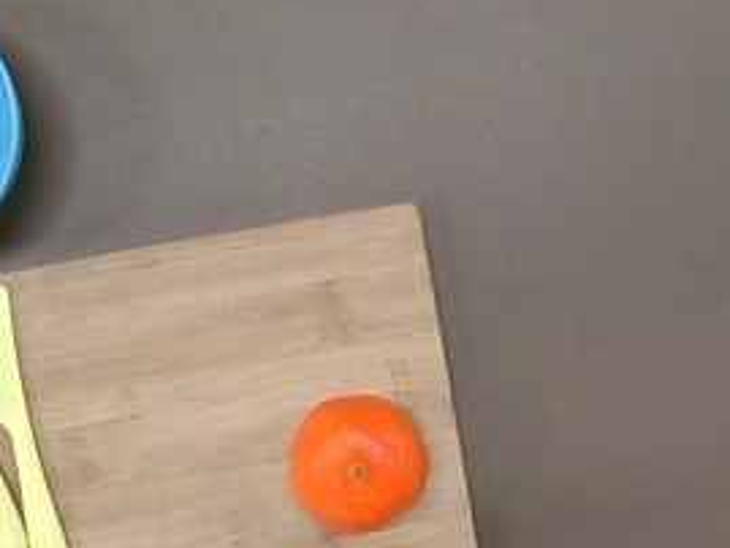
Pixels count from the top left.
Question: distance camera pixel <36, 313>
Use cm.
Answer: 59.2 cm

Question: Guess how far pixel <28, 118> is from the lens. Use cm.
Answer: 60.1 cm

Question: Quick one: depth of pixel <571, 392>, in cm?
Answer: 59.8 cm

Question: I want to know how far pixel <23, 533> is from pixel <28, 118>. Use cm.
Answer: 23.0 cm

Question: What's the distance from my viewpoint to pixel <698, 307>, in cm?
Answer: 59.7 cm

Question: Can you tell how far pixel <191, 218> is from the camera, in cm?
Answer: 60.0 cm

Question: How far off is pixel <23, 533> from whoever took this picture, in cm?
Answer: 58.9 cm

